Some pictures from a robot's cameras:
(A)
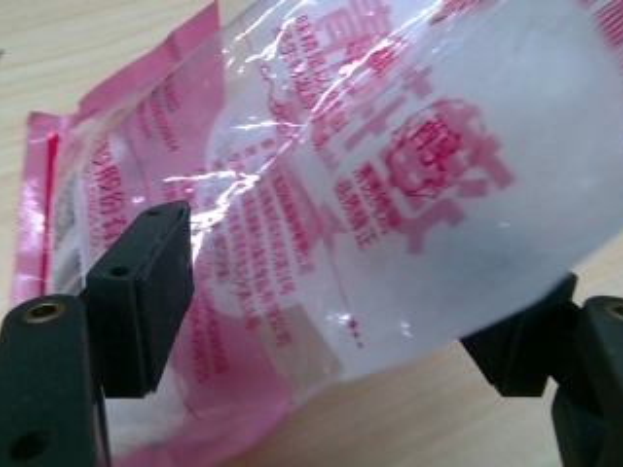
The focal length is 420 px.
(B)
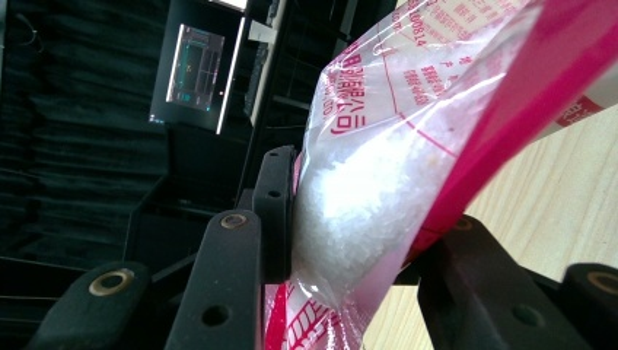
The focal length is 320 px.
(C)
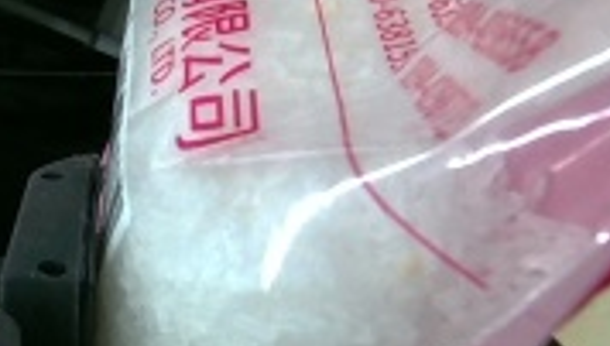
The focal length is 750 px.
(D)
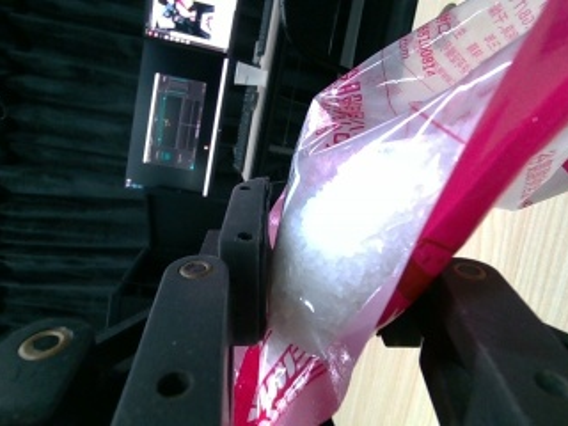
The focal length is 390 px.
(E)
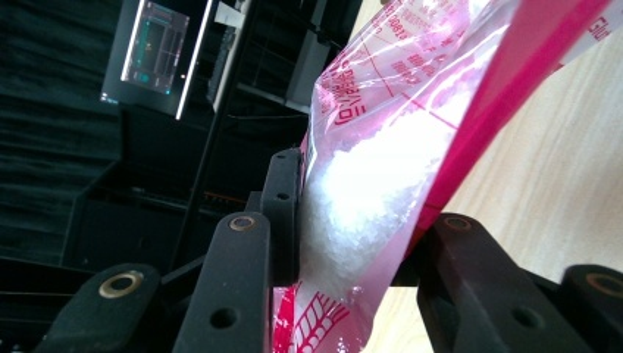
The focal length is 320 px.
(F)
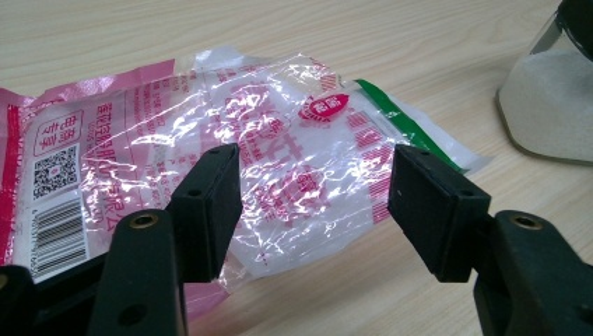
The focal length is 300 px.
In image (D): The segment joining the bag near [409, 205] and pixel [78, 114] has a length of 249.5 cm.
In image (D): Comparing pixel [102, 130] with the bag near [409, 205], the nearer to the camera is the bag near [409, 205].
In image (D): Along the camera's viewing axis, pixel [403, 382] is 40.9 cm out.
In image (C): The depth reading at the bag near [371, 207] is 6.8 cm.
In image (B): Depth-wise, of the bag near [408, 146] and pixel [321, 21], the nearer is the bag near [408, 146].
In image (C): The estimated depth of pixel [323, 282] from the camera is 6.8 cm.
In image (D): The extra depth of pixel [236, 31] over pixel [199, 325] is 164.3 cm.
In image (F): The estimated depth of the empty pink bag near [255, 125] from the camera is 16.5 cm.
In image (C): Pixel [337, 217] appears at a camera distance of 6.9 cm.
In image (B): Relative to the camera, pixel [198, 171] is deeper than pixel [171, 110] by 30.3 cm.
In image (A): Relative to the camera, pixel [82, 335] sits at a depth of 6.1 cm.
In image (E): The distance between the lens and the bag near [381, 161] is 7.0 cm.
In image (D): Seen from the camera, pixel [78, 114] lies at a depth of 219.0 cm.
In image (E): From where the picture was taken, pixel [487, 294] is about 5.4 cm away.
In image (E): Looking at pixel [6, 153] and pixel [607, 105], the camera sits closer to pixel [607, 105].
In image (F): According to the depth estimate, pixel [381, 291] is 14.5 cm from the camera.
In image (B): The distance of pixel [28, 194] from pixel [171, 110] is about 144.0 cm.
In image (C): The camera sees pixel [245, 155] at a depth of 7.6 cm.
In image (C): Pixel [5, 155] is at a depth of 164.3 cm.
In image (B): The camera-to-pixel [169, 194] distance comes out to 202.0 cm.
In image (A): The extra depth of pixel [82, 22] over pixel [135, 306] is 17.1 cm.
